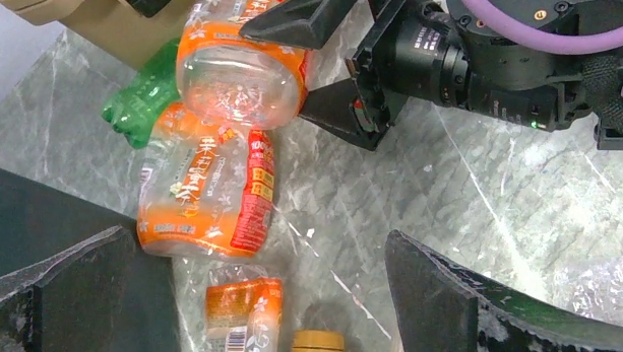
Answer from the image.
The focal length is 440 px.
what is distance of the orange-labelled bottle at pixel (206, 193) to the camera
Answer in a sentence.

Its depth is about 36.5 cm.

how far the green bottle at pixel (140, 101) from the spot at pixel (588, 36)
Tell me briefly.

Just about 35.6 cm.

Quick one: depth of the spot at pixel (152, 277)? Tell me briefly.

About 37.8 cm.

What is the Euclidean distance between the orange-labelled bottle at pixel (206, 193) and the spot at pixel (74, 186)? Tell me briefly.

22.2 cm

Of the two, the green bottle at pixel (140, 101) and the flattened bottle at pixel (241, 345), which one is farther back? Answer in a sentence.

The green bottle is farther.

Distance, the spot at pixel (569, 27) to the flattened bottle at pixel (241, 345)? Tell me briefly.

Looks like 28.0 cm.

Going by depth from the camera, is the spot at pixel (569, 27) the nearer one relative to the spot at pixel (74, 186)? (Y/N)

Y

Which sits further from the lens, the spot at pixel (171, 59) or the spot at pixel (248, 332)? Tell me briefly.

The spot at pixel (171, 59), I'd say.

